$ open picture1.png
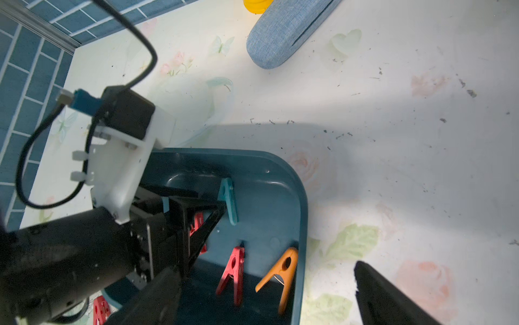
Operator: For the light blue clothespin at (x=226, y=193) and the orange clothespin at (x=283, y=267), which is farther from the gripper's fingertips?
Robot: The light blue clothespin.
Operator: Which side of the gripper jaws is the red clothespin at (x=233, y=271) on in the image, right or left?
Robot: Left.
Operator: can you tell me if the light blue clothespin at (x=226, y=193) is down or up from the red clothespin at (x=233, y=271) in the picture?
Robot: Up.
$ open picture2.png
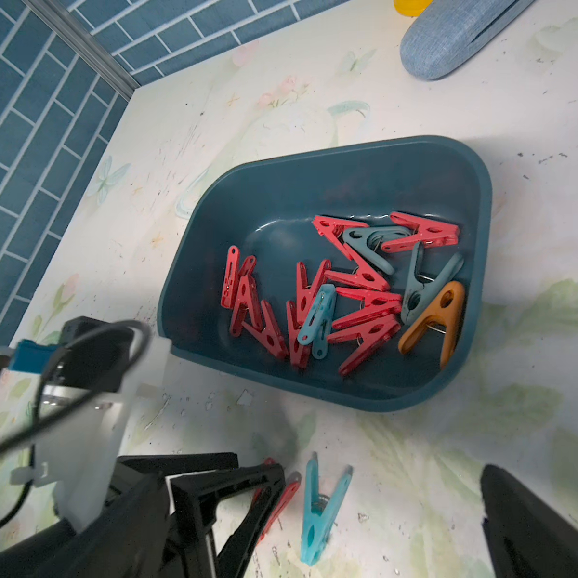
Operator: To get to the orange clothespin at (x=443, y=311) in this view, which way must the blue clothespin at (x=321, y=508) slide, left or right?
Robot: Right.
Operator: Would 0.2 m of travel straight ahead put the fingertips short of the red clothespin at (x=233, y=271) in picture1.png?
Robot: Nope.
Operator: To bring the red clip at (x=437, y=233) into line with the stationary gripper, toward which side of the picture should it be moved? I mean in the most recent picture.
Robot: Left.
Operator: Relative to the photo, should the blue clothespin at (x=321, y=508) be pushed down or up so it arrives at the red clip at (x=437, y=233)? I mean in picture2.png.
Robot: Up.
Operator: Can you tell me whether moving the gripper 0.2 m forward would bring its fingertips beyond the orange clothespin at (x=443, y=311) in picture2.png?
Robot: Yep.
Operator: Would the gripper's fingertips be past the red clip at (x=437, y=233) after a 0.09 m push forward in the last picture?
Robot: Nope.
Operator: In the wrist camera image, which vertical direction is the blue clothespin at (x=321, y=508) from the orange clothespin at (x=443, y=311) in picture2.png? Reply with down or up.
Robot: Down.
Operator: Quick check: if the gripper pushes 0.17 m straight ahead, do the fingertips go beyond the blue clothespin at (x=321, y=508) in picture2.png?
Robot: Yep.
